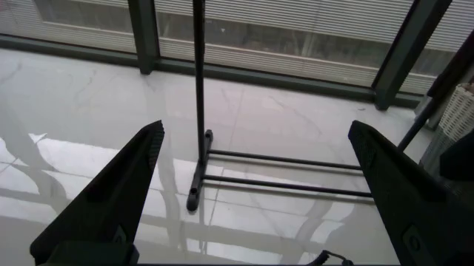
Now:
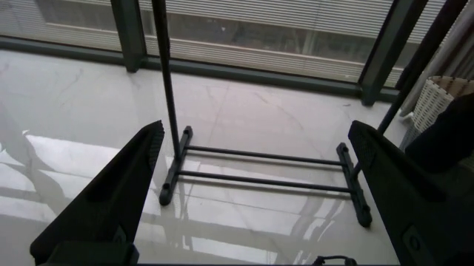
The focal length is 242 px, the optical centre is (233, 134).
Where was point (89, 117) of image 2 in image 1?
[107, 119]
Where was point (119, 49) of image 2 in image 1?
[133, 50]
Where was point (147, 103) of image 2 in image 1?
[163, 105]
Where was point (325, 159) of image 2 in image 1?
[346, 164]
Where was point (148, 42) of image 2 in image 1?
[161, 44]
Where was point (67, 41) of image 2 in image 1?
[78, 41]
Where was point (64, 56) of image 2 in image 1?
[74, 57]
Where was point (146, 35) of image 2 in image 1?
[159, 37]
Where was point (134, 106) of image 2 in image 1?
[151, 108]
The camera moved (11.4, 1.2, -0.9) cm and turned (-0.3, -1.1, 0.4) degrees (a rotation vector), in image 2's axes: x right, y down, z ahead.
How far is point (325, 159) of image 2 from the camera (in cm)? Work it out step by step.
Same point in image 1: (346, 164)
Lens distortion: small
Corrected for the turn = (346, 164) rotated by (0.3, 1.1, -0.4) degrees = (352, 162)
Shift in x = 352 - 325 = 27 px
Pixels from centre = 352 - 233 = 119 px
Depth = (focal length * move right - pixels from centre * move ahead) / shift = (242 * 11.4 - 119 * (-0.9)) / 27 = (2758.8 - (-107.1)) / 27 = 2865.9 / 27 = 106.1 cm
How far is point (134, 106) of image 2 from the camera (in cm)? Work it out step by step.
Same point in image 1: (151, 108)
Lens distortion: small
Corrected for the turn = (151, 108) rotated by (0.3, 1.1, -0.4) degrees = (156, 107)
Shift in x = 156 - 134 = 22 px
Pixels from centre = 156 - 233 = -77 px
Depth = (focal length * move right - pixels from centre * move ahead) / shift = (242 * 11.4 - (-77) * (-0.9)) / 22 = (2758.8 - 69.3) / 22 = 2689.5 / 22 = 122.2 cm
